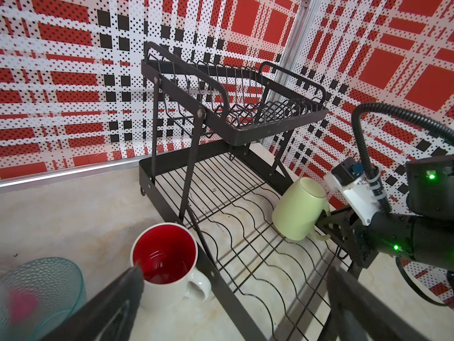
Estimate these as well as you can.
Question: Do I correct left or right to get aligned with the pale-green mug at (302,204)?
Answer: Right.

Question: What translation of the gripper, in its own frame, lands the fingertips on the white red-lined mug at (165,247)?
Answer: Left: 4.2 in / down: 6.0 in / forward: 6.0 in.

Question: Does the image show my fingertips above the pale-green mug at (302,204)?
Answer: No.

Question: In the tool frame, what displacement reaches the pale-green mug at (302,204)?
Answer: Right: 5.2 in / down: 5.1 in / forward: 9.1 in.

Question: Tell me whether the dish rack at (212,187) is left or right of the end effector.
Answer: Left.

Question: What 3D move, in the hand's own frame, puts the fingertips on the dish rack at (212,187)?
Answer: Left: 2.0 in / down: 6.6 in / forward: 13.5 in.

